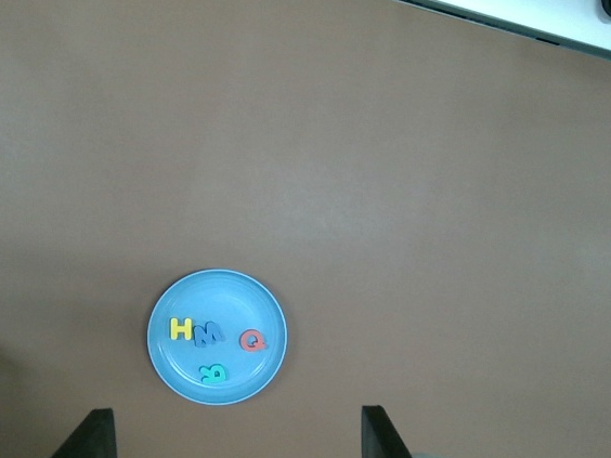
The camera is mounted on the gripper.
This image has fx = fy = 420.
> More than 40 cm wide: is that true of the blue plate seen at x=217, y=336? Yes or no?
No.
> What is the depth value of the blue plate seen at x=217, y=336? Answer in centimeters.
I'd say 61.2 cm.
